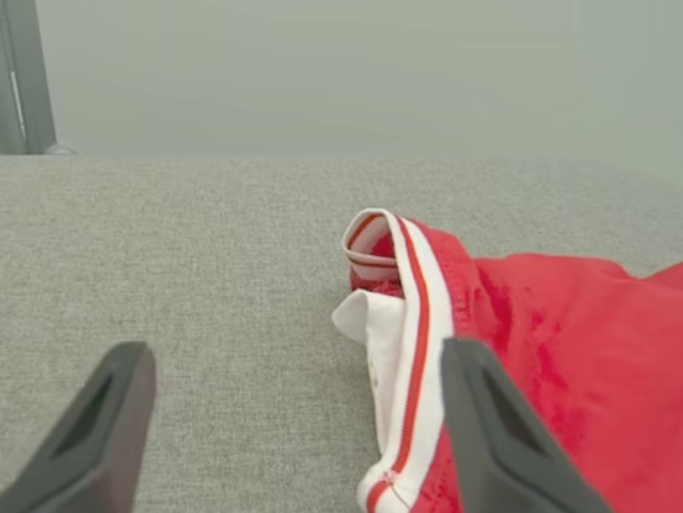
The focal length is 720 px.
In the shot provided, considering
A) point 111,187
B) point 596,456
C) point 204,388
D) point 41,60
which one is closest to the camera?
point 596,456

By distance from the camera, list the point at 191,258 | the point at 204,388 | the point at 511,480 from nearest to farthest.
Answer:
the point at 511,480 → the point at 204,388 → the point at 191,258

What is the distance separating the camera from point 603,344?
24.7 centimetres

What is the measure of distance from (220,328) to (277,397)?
42 millimetres

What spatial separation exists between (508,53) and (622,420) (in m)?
0.582

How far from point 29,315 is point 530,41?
0.601m

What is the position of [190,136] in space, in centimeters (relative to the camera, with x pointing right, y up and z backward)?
(-15.8, 12.4, -74.6)

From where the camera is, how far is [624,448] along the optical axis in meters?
0.209

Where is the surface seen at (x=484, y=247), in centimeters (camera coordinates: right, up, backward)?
(6.7, 0.4, -35.4)

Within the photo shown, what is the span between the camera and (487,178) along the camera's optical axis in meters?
0.439

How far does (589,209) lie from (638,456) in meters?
0.232

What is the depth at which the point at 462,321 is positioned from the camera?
23.7 cm

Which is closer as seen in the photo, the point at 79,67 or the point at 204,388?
the point at 204,388

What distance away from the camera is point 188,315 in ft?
0.920

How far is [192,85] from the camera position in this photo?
2.354 ft

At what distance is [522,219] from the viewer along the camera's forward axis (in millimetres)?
390

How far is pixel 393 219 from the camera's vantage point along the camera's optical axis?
0.268m

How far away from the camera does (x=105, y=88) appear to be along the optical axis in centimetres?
70.9

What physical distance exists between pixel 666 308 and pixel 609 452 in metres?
0.083

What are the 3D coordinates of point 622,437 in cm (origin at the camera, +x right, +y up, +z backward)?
(8.0, -5.2, -21.1)

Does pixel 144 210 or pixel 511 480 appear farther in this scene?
pixel 144 210

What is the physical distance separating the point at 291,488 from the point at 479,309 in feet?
0.284

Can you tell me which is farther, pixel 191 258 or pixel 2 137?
pixel 2 137
